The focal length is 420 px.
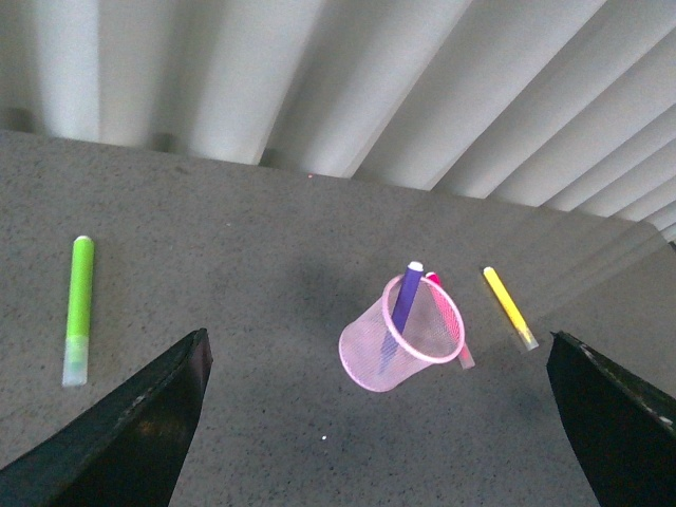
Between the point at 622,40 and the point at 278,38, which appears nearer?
the point at 278,38

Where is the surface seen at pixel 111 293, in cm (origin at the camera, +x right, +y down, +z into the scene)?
(-19.8, 2.9, 36.7)

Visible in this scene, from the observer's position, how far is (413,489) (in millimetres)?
385

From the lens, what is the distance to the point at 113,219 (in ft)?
1.341

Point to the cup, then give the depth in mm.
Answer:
[401, 346], 350 mm

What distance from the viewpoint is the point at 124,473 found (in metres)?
0.066

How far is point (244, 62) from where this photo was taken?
1.376 feet

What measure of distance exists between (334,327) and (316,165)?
0.811 feet

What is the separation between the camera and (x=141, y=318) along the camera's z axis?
36.6cm

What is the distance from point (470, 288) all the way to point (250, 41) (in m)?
0.420

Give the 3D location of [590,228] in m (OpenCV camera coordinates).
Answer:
(0.547, -0.067, 0.904)

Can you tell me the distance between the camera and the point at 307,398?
392mm

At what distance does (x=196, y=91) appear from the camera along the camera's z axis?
0.450 meters

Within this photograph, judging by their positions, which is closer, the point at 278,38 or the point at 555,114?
the point at 278,38

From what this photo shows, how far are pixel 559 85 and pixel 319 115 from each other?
0.346 metres

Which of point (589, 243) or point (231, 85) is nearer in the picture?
point (231, 85)

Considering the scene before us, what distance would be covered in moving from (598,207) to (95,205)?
0.966 m

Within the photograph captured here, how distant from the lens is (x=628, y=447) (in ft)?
0.251
